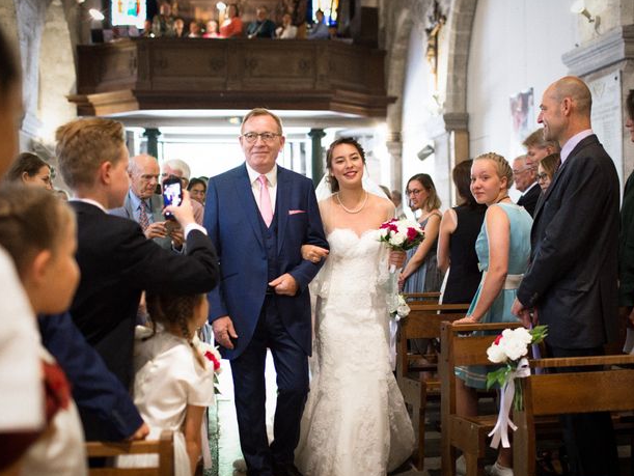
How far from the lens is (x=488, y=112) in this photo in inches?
471

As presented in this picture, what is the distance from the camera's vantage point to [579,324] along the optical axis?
3.51 m

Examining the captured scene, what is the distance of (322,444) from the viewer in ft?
14.0

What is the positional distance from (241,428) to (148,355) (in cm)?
165

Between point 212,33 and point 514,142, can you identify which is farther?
point 212,33

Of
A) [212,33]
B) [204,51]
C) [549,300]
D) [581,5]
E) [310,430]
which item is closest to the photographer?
[549,300]

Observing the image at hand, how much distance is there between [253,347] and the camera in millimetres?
4122

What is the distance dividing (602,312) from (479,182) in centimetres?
133

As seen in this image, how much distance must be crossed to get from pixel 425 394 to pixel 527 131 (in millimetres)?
6178

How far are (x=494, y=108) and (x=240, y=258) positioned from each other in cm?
841

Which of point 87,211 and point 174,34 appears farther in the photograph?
point 174,34

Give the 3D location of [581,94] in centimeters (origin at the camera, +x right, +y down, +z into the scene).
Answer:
(123, -67, 369)

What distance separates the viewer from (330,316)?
4.45 m

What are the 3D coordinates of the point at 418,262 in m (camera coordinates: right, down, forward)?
(0.89, 0.22, 6.94)

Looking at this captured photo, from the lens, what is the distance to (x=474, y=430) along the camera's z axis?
12.1 feet

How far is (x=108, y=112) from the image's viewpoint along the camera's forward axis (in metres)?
15.6

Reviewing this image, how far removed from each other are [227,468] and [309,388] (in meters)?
0.81

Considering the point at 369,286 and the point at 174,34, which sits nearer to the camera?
the point at 369,286

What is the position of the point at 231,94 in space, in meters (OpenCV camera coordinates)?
(-1.64, -2.77, 15.21)

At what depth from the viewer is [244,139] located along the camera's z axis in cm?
422

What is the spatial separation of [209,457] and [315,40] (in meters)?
13.1

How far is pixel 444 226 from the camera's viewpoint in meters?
5.35

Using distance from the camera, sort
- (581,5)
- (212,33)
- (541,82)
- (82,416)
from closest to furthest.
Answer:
(82,416) < (581,5) < (541,82) < (212,33)
